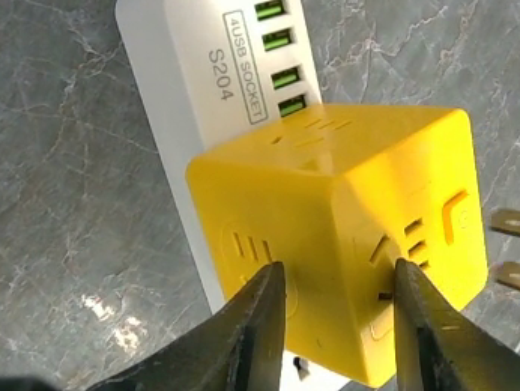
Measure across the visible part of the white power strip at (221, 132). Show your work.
Physical size ~ 5.5 cm
Edge pixels: (160, 152), (320, 100)
Size in the image = sqrt((320 - 160)**2 + (152 - 100)**2) = 168 px
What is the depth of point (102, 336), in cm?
19.2
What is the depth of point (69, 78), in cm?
17.3
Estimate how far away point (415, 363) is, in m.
0.10
